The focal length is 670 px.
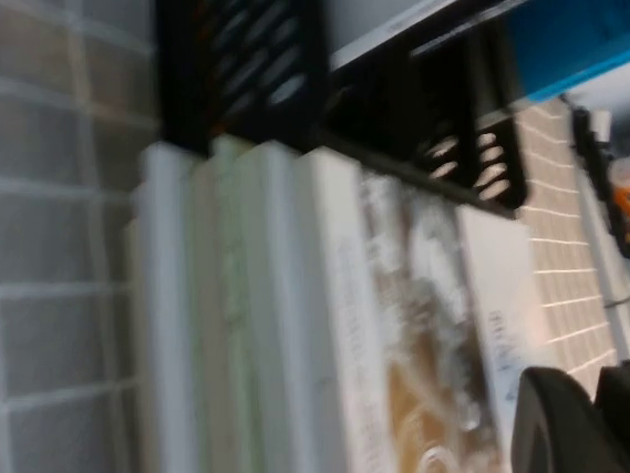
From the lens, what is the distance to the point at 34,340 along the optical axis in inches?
10.08

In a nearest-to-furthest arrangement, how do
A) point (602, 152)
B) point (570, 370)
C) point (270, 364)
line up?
point (270, 364)
point (570, 370)
point (602, 152)

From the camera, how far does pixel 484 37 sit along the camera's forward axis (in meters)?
0.410

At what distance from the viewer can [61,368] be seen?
261 mm

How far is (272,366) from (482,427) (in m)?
0.142

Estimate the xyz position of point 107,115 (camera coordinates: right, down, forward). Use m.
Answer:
(-0.097, -0.057, 0.318)

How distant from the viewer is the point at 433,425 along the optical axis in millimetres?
293

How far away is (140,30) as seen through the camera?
351mm

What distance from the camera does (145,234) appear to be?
0.262m

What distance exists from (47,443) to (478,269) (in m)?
0.248

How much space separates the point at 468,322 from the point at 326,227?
0.421 feet

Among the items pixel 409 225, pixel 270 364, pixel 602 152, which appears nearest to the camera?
pixel 270 364

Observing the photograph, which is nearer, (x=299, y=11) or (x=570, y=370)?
(x=299, y=11)

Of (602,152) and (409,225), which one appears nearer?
(409,225)

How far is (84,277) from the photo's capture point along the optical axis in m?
0.280

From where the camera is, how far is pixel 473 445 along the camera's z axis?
0.316 metres

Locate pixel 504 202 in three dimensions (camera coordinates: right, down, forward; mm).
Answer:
(128, -23, 453)

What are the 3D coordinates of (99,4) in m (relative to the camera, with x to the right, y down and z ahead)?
(-0.106, -0.114, 0.334)

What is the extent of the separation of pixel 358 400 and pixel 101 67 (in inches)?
7.83

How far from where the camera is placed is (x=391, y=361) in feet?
0.917

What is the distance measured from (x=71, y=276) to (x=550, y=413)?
226 millimetres

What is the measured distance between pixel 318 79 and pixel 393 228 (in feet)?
0.267

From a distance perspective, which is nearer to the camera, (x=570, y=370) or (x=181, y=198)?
(x=181, y=198)
